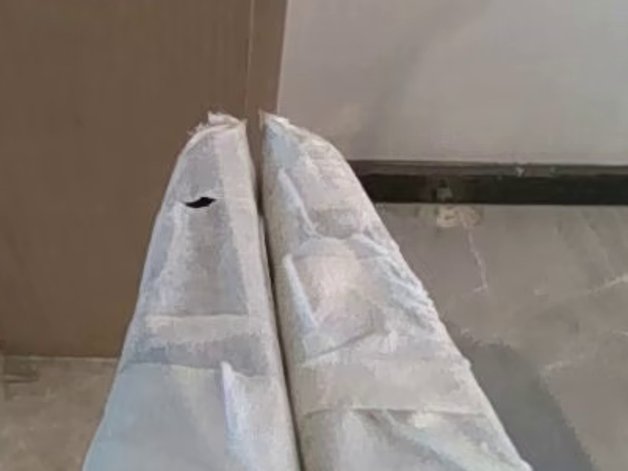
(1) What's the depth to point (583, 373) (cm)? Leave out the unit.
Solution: 83.3
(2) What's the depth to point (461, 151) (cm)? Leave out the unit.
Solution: 85.0
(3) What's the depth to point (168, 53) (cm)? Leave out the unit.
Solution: 47.6
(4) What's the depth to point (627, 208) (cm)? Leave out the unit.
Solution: 91.4
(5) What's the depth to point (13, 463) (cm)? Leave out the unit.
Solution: 73.0
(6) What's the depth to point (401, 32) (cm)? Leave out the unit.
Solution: 71.3
